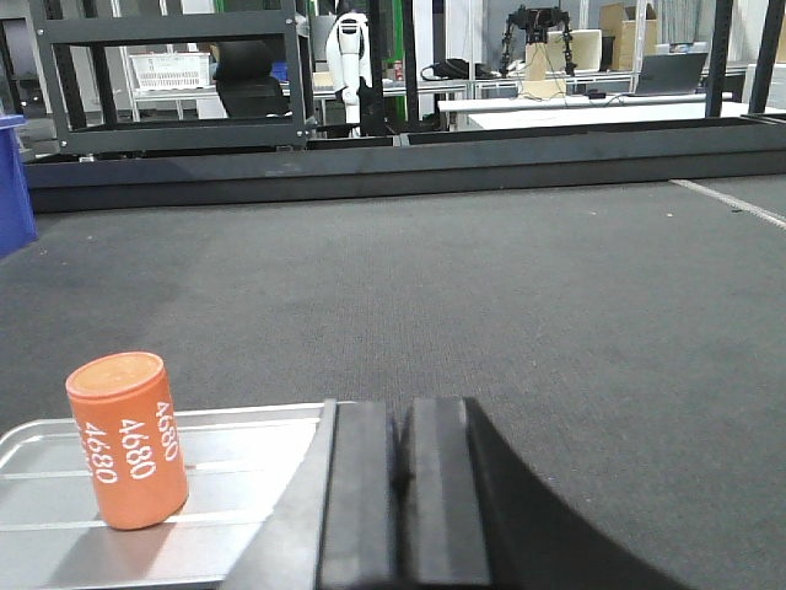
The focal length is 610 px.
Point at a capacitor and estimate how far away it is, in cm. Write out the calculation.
Pixel: (127, 439)
Edge pixels: (109, 355), (155, 524)
Size in pixels = √((155 - 109)² + (524 - 355)²) = 175 px
Real size ≈ 9.0 cm
Depth = focal length × real size / size in pixels = 610 × 9.0 / 175 = 31.4 cm
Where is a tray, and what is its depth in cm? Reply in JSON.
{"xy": [246, 486], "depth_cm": 34.2}
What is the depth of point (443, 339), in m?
0.503
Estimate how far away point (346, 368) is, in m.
0.468
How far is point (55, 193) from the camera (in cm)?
100.9
